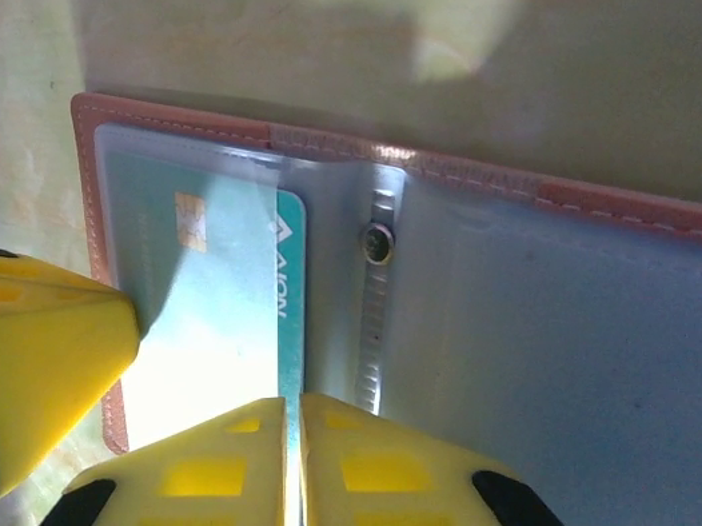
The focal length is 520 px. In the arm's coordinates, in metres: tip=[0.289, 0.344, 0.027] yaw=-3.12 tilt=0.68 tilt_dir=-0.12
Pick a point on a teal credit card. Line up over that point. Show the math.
Teal credit card: at (212, 283)
Where the gripper would land: (320, 395)
Gap right in the image ≈ -0.026 m
Gap up in the image ≈ 0.018 m
Image right, in the arm's axes = (cos(yaw), sin(yaw)) = (cos(-3.12), sin(-3.12)) = (-1.000, -0.022)
Image up, in the arm's axes = (-sin(yaw), cos(yaw)) = (0.022, -1.000)
Move = gap right × image right + gap up × image up = -0.026 × (-1.000, -0.022) + 0.018 × (0.022, -1.000) = (0.026, -0.017) m
New position = tip + move = (0.289, 0.344) + (0.026, -0.017) = (0.315, 0.327) m
Distance to move = √(0.026² + (-0.017)²) = 0.031 m
Lined up already (within 0.02 m)? 0.031 ≥ 0.02, so no
